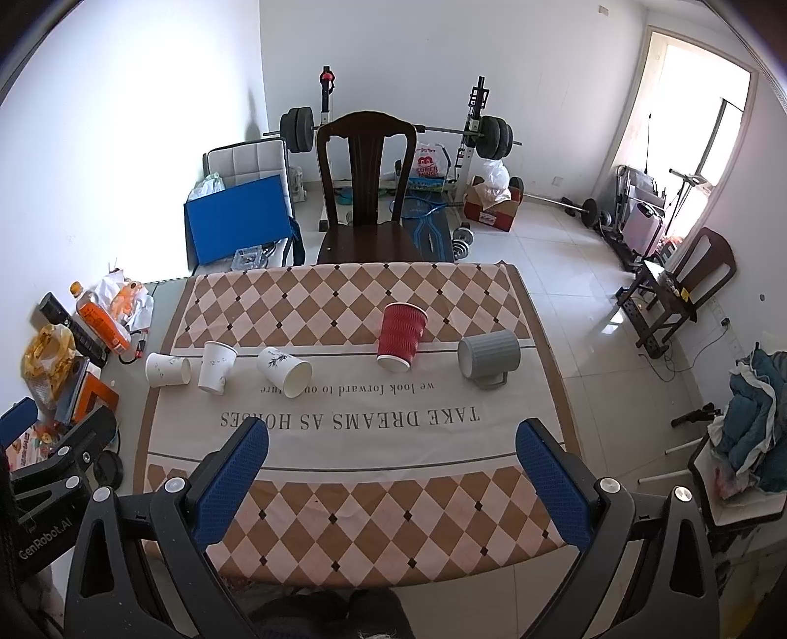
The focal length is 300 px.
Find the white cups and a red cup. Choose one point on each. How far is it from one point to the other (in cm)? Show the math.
White cups: pixel (166, 370), depth ≈ 49.6 cm
Red cup: pixel (401, 335), depth ≈ 56.7 cm
Gap in the image plane ≈ 48.6 cm
Depth gap = 56.7 − 49.6 = 7.1 cm
Straight-line distance = √(gap in the image plane² + depth gap²) = √(48.6² + 7.1²) = 49.1 cm
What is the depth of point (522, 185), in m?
2.193
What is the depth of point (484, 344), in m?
0.549
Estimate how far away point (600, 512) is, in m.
0.061
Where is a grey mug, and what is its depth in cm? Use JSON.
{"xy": [488, 354], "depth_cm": 54.3}
